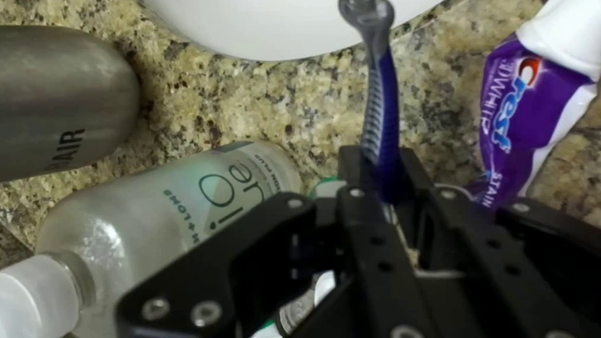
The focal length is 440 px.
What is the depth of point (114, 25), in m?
0.32
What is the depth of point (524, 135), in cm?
17.9
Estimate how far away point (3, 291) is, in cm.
12.5
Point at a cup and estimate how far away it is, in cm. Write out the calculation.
Position in the image: (43, 80)
Edges: (31, 26), (31, 176)
Size in pixels = 176 - 26 = 150 px
Physical size ≈ 8.8 cm
Depth = focal length · physical size / size in pixels = 440 · 8.8 / 150 = 25.8 cm
